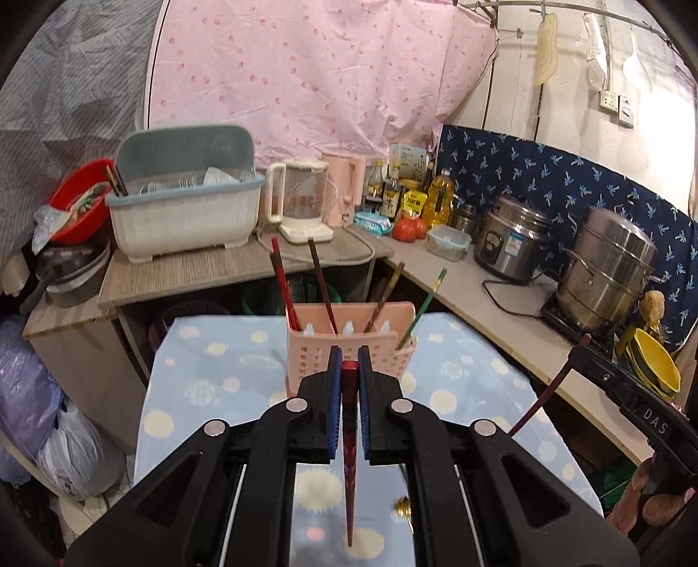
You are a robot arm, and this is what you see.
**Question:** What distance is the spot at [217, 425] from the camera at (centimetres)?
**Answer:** 6.0

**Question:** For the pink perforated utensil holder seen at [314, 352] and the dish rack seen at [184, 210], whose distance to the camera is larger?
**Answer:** dish rack

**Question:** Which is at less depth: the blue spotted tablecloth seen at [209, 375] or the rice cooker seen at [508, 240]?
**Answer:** blue spotted tablecloth

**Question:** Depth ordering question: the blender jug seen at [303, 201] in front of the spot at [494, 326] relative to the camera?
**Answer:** no

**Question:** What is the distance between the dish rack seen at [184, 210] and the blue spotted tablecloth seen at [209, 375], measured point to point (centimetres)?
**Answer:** 36.3

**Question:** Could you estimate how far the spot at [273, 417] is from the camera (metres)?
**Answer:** 0.068

